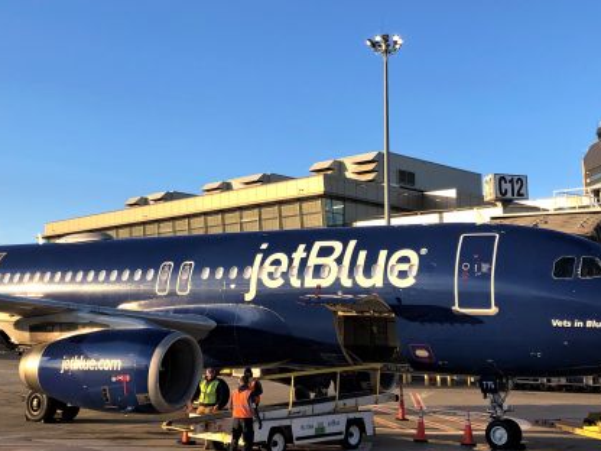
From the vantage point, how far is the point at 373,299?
573 inches

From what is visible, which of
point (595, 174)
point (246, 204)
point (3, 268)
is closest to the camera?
point (3, 268)

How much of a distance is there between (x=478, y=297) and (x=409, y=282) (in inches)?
54.9

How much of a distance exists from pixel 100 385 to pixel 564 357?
8430mm

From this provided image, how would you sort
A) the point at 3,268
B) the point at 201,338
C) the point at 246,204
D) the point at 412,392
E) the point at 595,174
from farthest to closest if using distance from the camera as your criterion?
1. the point at 595,174
2. the point at 246,204
3. the point at 412,392
4. the point at 3,268
5. the point at 201,338

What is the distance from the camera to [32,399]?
1871 cm

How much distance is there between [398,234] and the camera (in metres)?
15.9

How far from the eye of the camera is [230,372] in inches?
678

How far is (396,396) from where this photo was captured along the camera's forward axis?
16144 mm

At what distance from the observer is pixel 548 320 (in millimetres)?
13428

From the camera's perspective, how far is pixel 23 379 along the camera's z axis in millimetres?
14865

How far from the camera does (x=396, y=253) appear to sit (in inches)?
603

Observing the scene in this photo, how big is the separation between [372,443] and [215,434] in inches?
140

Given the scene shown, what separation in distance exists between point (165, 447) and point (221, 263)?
4605 mm

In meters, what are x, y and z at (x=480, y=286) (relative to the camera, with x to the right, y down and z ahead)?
(3.39, 1.16, 14.11)

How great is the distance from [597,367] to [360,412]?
14.8ft

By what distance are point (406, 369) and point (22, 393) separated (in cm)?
1650

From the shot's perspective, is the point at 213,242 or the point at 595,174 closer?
the point at 213,242

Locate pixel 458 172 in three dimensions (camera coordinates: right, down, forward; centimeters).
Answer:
(1395, -465, 6582)

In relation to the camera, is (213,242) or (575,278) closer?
(575,278)

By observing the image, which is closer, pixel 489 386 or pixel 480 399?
pixel 489 386

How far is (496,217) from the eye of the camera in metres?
31.4

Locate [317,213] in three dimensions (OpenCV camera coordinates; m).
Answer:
(1.13, -0.84, 50.97)
